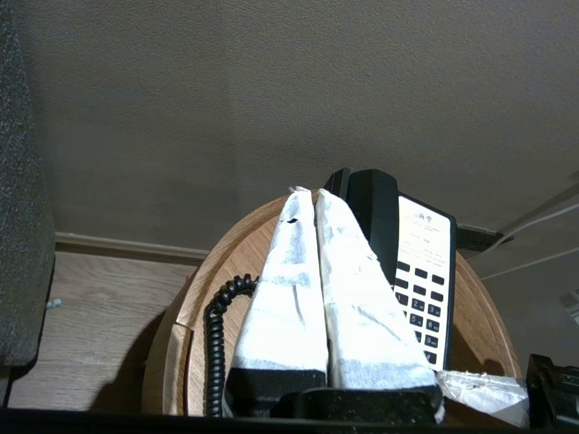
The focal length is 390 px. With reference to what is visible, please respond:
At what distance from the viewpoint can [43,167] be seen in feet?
1.703

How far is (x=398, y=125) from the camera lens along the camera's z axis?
49.5 cm

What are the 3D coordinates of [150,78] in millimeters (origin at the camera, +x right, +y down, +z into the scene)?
(-141, -140, 389)

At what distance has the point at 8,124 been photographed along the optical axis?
0.338 meters

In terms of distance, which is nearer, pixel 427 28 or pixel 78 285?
pixel 427 28

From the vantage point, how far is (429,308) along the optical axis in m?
0.381

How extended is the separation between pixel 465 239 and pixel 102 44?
30.78 inches

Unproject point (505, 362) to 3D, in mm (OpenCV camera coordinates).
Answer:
(249, 169, 454)

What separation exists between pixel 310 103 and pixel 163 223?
1.346 ft

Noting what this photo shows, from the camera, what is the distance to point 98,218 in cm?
68.7

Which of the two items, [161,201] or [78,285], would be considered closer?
[161,201]

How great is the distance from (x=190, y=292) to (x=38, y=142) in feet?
0.993

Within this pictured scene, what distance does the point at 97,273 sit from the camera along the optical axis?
0.829 metres

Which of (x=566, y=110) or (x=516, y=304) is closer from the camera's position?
(x=566, y=110)

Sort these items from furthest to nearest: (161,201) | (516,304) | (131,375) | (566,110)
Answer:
(516,304) > (131,375) > (161,201) > (566,110)

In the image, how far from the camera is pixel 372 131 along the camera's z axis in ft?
1.645

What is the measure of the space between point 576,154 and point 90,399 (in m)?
0.952

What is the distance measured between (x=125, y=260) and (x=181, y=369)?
0.623 metres

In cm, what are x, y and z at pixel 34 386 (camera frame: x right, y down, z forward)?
(-48.7, 32.5, 71.7)

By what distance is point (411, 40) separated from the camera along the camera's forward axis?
374 mm

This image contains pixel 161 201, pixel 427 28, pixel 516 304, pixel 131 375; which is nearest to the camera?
pixel 427 28

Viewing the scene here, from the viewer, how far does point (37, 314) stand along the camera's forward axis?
604mm

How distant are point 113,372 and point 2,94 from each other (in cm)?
64.7
